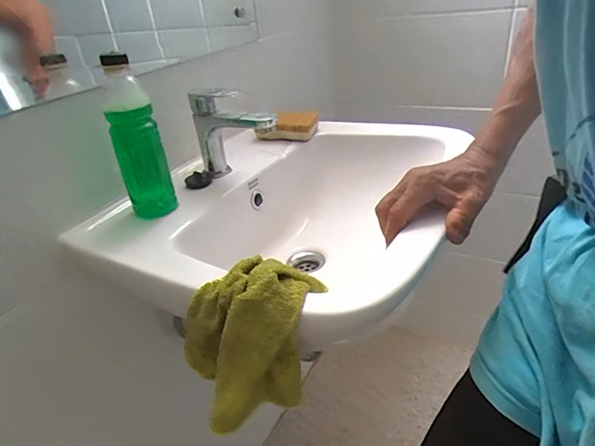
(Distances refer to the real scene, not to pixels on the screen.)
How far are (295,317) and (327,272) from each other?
12.21 inches

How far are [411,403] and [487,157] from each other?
0.885m

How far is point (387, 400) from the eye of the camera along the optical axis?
1115mm

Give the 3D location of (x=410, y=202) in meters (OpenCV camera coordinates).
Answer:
(0.115, -0.021, 0.421)

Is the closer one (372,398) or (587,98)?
(587,98)

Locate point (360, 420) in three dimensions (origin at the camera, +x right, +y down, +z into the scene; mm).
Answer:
(165, 518, 1079)

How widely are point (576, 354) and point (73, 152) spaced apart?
62.0cm

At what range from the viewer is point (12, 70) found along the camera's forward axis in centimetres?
78.8

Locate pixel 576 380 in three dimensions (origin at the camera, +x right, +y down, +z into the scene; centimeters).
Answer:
(23.3, 13.1, 34.4)

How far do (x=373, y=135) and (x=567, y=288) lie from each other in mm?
442

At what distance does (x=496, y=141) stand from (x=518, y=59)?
3.49 inches

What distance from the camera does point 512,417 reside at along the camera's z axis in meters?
0.375

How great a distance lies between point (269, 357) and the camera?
32.7cm

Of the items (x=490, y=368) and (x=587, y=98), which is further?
(x=490, y=368)

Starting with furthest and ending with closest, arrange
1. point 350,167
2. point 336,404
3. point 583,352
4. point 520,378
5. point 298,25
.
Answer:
point 336,404 > point 298,25 > point 350,167 > point 520,378 > point 583,352

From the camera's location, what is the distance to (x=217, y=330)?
37.0 centimetres

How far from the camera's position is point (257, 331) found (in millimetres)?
327

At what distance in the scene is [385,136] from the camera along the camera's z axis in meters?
0.711

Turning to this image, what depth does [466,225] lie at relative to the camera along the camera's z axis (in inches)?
16.22

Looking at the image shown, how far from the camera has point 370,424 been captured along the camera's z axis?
1.072m

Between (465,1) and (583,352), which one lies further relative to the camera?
(465,1)

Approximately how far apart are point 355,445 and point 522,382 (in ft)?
2.554

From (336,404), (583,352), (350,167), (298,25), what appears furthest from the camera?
(336,404)
